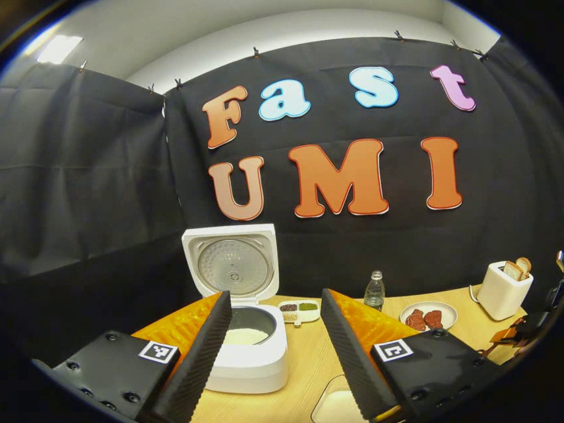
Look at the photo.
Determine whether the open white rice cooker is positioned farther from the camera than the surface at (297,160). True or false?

false

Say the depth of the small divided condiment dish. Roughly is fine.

Somewhere near 70cm.

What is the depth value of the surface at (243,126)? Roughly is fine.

Maybe 88cm.

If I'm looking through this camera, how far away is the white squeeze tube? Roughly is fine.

I don't see the white squeeze tube anywhere in the frame.

